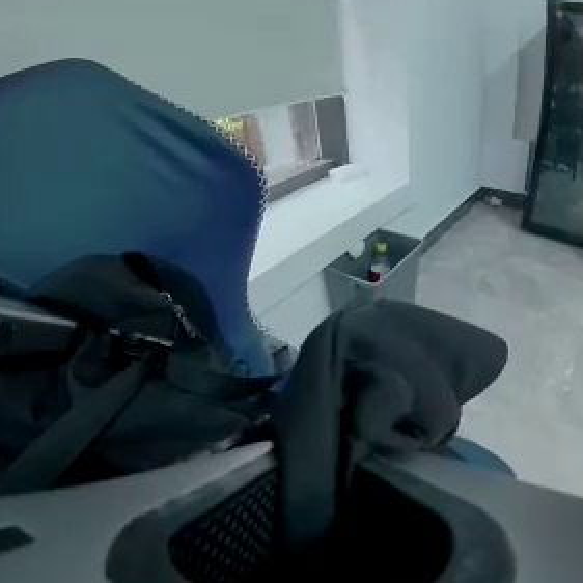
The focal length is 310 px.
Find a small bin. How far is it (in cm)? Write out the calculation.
Location: (399, 285)
Endpoints: (324, 274), (417, 264)
Span in the image = √((417 - 324)² + (274 - 264)²) = 94 px
Physical span ≈ 25.9 cm
Depth = focal length · physical span / span in the image = 310 · 25.9 / 94 = 85.4 cm
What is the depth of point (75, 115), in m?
0.239
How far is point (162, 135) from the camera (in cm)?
28.9
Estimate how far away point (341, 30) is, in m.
0.807
